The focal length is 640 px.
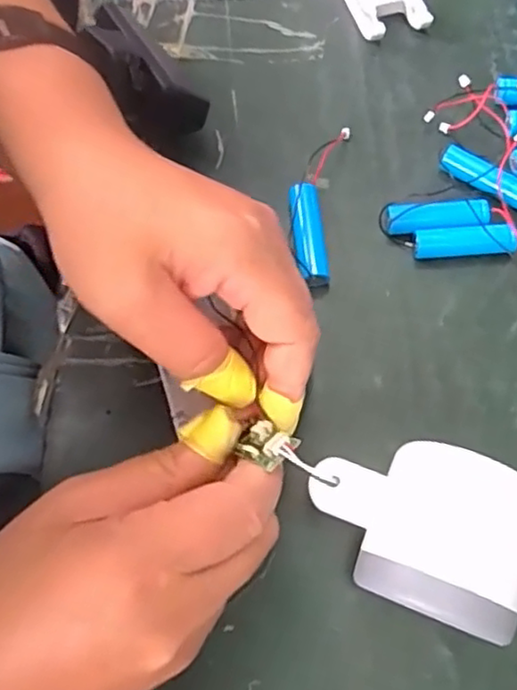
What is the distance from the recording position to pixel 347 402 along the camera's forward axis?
0.946 ft

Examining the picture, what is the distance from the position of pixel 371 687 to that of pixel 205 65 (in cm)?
30.9

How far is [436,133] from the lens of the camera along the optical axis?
0.324 metres

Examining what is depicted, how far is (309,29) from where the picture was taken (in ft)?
1.158

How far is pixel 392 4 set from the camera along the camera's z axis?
33.8 centimetres

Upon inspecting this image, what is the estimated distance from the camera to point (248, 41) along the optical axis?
35.5 cm

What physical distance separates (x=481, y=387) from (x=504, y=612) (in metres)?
0.102

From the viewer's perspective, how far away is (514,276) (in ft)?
0.967

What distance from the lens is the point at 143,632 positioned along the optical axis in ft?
0.680

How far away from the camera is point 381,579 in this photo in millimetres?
220

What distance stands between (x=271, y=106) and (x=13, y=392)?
0.618 ft

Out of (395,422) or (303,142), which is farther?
(303,142)

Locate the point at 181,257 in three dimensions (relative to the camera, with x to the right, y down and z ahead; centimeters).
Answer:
(-2.4, -3.1, 22.2)

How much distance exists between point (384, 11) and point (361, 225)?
0.136 m

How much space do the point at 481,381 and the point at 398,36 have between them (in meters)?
0.208

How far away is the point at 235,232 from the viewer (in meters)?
0.220

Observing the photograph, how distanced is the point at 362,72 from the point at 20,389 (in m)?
0.238

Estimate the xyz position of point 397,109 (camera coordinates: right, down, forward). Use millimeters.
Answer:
(77, -130, 330)

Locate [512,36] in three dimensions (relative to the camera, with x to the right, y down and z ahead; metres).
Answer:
(0.149, -0.181, 0.336)
